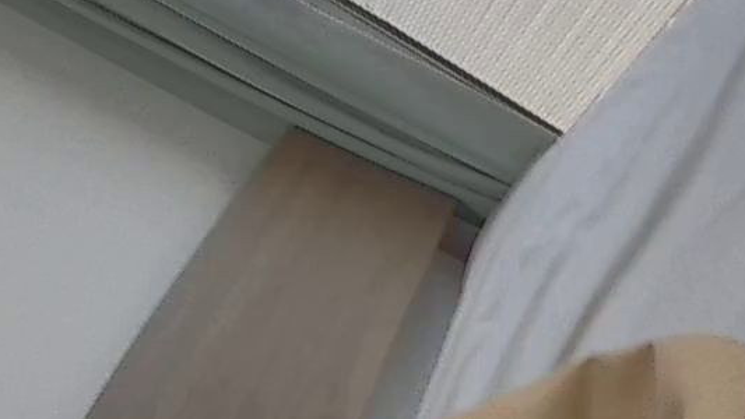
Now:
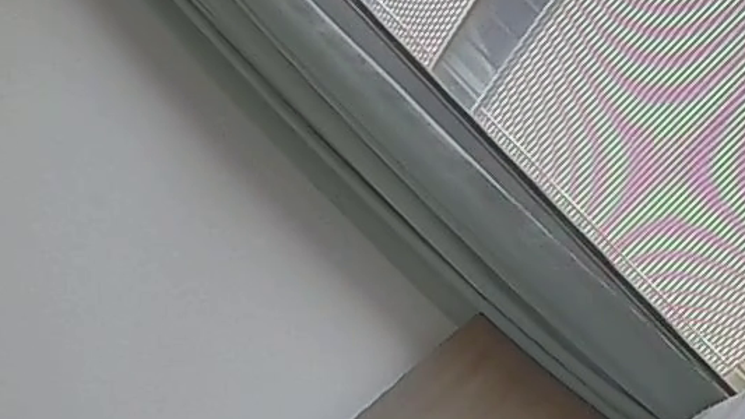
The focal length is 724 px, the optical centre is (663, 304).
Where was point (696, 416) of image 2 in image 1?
[534, 164]
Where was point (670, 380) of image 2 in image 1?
[504, 141]
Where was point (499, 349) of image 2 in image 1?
[323, 156]
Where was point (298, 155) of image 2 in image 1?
[68, 25]
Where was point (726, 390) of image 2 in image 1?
[557, 132]
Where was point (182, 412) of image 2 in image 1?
[18, 310]
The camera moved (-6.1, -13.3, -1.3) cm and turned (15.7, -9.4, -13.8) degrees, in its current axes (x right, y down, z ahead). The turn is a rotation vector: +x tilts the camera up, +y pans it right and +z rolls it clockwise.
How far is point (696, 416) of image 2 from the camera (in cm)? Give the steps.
In image 1: (534, 164)
Lens distortion: small
Without the rotation = (534, 164) rotated by (-15.7, 9.4, 13.8) degrees = (667, 352)
Parallax in y = 352 − 416 = -64 px
Pixels from centre = 352 − 304 = 48 px
Depth = (focal length × move down − pixels from centre × move ahead) ÷ parallax = (724 × (-13.3) − 48 × (-1.3)) ÷ (-64) = (-9629.2 − (-62.4)) ÷ (-64) = -9566.8 ÷ (-64) = 149.5 cm
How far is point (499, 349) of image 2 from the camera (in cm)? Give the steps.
In image 1: (323, 156)
Lens distortion: too large to triangulate
Depth by eye ≈ 155.6 cm
